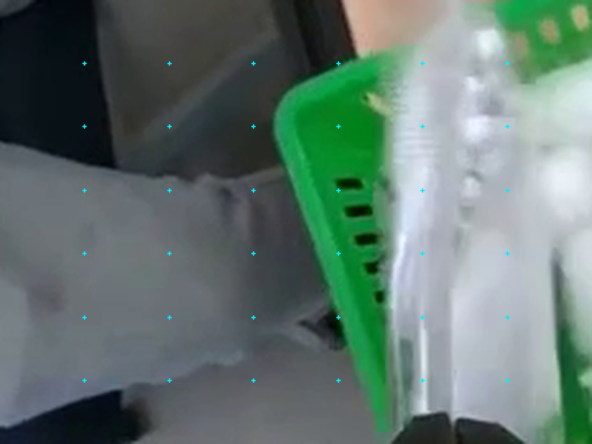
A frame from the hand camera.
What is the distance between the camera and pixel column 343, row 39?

~24.1 cm

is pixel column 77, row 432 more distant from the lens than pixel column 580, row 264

Yes

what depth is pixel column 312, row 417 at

~101.7 cm

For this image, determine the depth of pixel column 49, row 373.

~54.0 cm

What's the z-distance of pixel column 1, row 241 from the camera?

~55.3 cm

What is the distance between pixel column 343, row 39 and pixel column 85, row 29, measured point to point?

~51.0 cm

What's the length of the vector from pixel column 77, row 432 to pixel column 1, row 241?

~16.5 cm

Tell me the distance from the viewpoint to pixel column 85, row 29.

~70.6 cm

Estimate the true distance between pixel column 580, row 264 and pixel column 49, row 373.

~43.6 cm

